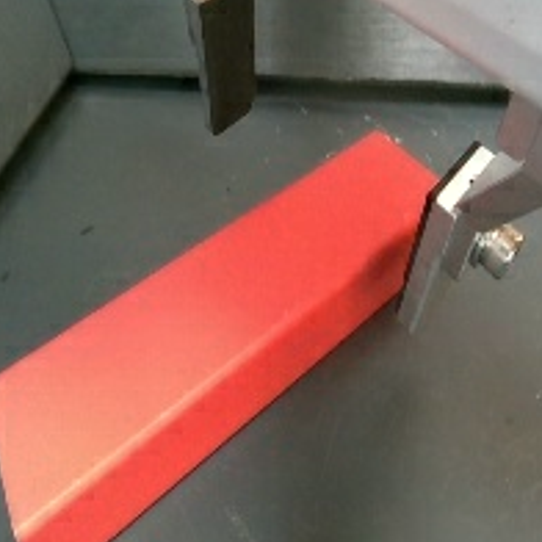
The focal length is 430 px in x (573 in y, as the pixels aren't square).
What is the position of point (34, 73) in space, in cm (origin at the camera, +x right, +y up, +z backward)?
(-12.3, 7.7, -23.0)

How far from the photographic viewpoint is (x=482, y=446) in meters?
0.129

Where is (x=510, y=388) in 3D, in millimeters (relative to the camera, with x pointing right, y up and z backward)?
(79, -29, -139)

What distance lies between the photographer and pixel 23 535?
0.325 ft

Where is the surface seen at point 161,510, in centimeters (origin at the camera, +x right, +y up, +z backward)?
(-3.1, -5.2, -12.5)

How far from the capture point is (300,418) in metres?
0.138

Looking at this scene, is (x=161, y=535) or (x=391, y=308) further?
(x=391, y=308)

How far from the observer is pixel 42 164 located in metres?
0.218

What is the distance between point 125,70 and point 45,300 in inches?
4.86

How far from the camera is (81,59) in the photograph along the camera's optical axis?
0.252 m

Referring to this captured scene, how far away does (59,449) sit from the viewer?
0.357 ft

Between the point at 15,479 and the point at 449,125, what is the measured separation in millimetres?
213

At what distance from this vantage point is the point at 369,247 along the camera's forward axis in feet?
0.460

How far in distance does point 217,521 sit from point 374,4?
0.202 m

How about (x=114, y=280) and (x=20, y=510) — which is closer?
(x=20, y=510)

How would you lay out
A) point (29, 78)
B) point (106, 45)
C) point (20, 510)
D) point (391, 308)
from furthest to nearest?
point (106, 45)
point (29, 78)
point (391, 308)
point (20, 510)

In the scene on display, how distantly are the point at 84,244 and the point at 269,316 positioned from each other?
0.099 metres

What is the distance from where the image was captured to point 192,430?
11.9cm

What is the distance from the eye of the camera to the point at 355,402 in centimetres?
13.9

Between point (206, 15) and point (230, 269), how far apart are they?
0.061 meters

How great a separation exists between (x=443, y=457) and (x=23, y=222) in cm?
18.5

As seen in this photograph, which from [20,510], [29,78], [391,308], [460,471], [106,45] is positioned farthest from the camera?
[106,45]

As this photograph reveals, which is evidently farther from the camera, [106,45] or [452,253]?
[106,45]
